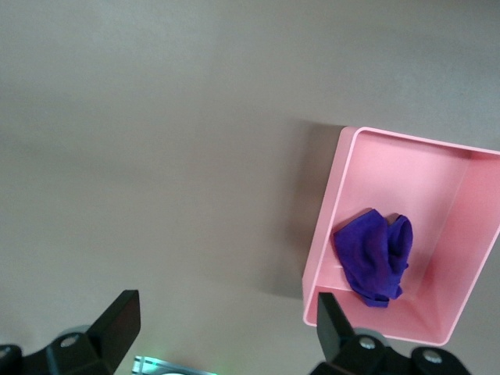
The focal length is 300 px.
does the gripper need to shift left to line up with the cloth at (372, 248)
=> No
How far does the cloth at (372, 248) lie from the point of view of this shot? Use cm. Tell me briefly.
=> 50.3 cm, roughly.
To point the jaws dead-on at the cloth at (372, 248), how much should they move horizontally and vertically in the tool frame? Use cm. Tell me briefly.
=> It's 21.5 cm right and 7.8 cm down.
